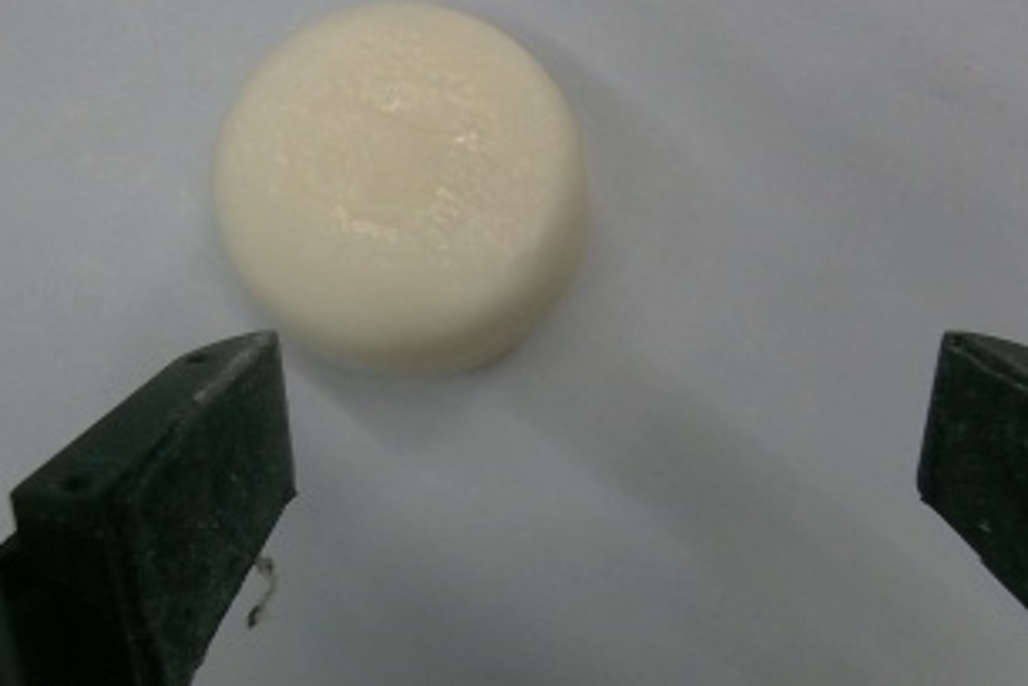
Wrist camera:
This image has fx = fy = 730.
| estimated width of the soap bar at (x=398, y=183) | 6 cm. |
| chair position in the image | No chair in this image. |
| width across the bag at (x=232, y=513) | Not in the image. |
